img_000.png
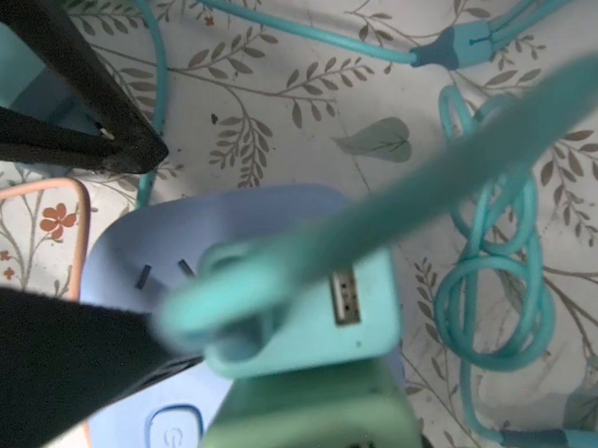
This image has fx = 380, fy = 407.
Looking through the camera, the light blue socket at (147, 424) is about one hundred sixteen millimetres away.
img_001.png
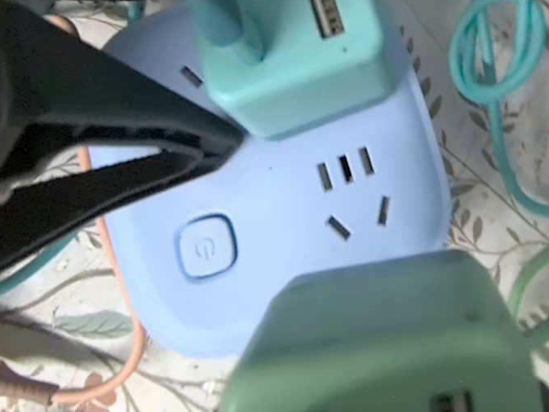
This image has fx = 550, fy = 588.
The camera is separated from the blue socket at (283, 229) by one hundred sixty-four millimetres.
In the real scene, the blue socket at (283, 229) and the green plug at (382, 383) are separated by ninety-four millimetres, point to point.
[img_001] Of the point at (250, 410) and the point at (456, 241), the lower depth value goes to the point at (250, 410).
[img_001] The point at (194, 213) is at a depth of one hundred sixty-nine millimetres.
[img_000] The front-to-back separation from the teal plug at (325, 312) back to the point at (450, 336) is seventy millimetres.
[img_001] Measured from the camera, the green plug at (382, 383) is seventy-one millimetres away.
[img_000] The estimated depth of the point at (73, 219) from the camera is one hundred fifty-seven millimetres.
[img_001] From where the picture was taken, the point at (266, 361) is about seventy-five millimetres away.
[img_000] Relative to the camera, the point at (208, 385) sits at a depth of one hundred seventeen millimetres.
